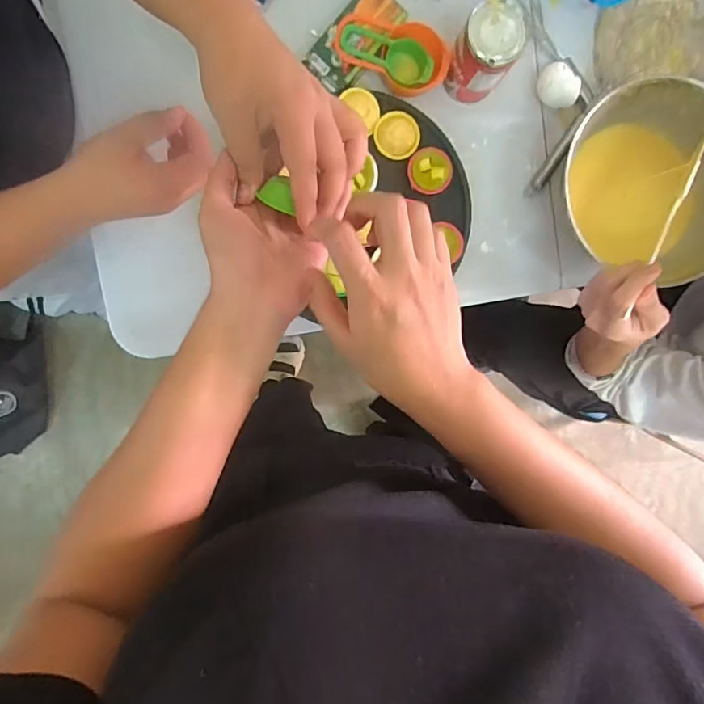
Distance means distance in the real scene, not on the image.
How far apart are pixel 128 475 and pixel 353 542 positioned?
166 mm

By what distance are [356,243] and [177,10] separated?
0.191 metres

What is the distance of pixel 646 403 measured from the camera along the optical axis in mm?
718

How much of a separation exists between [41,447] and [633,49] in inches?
54.08

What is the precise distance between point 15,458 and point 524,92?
4.231ft

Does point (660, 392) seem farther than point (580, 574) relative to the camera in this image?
Yes

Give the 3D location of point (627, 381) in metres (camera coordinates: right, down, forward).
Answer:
(0.391, 0.043, 0.723)

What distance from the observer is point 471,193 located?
0.641 m

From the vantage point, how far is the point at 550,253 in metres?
0.677

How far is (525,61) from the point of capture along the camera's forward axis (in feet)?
2.108

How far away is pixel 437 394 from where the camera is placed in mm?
315

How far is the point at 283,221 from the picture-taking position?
0.366 metres

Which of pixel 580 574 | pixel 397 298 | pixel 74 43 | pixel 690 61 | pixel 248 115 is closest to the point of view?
pixel 580 574

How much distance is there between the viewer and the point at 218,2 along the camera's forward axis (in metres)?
0.304

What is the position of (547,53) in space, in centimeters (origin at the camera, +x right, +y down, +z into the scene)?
(24.0, -36.5, 63.3)

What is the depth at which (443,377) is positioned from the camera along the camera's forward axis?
0.318 m

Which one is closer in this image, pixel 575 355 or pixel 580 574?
pixel 580 574

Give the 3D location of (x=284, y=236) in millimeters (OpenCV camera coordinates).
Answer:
(-49, -82, 361)

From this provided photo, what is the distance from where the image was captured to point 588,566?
0.730ft

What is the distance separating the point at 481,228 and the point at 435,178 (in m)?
0.091

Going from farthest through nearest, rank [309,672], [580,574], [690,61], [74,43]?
[690,61], [74,43], [580,574], [309,672]

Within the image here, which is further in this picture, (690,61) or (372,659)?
(690,61)

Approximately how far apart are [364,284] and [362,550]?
14.5 centimetres
